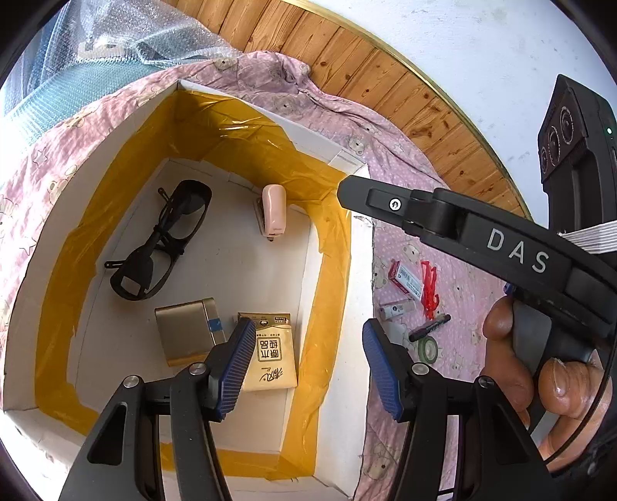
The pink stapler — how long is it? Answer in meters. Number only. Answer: 0.066
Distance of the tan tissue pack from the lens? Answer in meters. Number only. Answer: 0.200
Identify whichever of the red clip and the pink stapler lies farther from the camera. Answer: red clip
